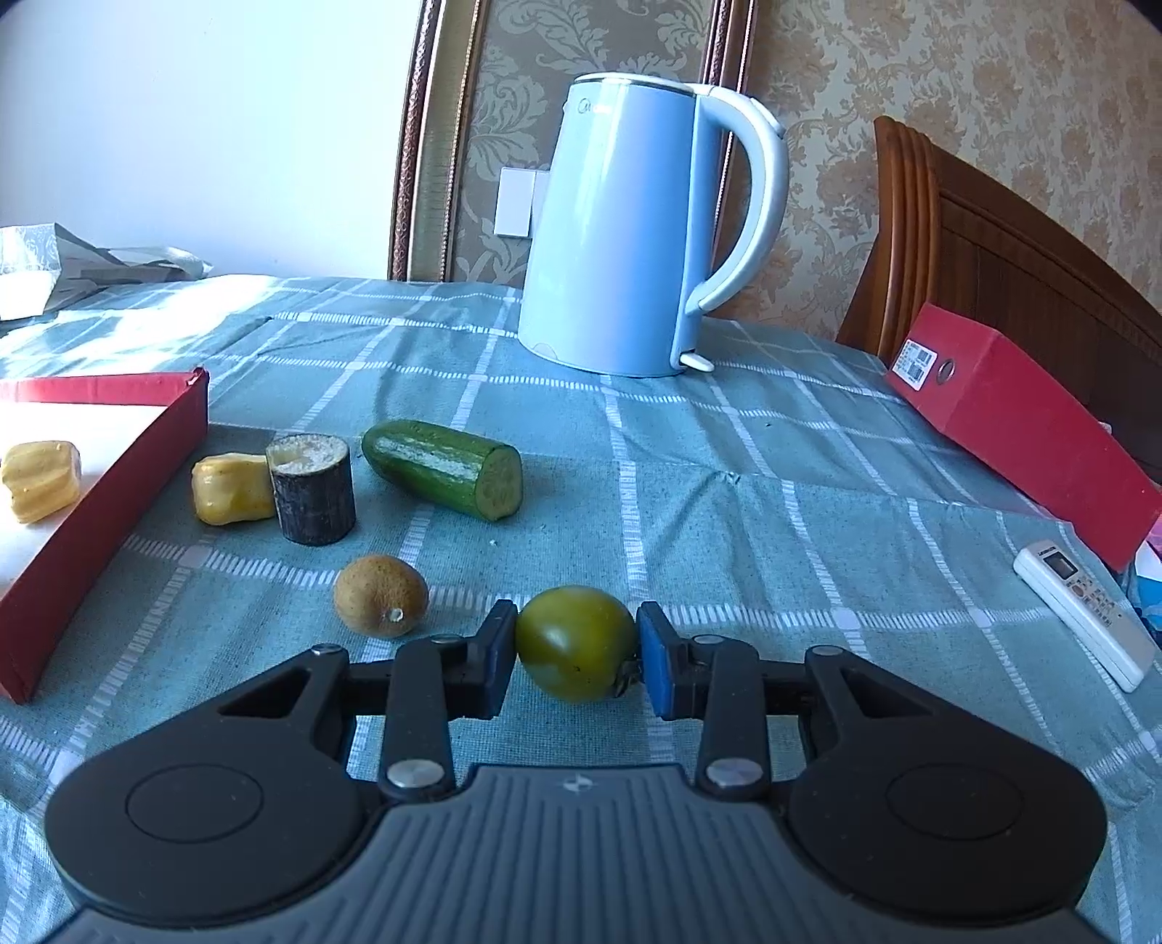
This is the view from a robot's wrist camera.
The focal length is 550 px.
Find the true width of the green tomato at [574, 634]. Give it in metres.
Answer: About 0.027 m.
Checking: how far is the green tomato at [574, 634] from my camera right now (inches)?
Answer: About 4.8 in.
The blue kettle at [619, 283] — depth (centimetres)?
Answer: About 37.5 cm.
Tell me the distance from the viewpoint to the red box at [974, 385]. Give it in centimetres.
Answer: About 32.7 cm.
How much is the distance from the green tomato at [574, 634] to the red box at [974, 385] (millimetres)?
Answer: About 380 mm.
